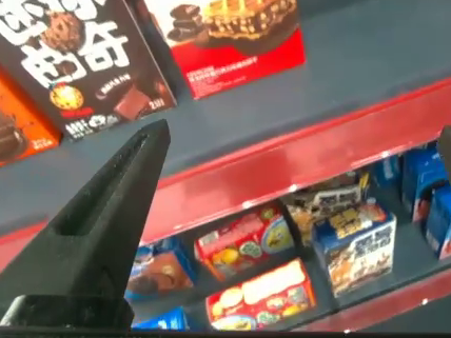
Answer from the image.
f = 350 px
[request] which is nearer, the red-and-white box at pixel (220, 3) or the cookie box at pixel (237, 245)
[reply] red-and-white box
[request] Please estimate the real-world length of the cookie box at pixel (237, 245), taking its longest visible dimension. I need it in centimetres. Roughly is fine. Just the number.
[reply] 14
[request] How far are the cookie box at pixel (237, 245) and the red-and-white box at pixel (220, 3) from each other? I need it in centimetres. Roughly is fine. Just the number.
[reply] 41
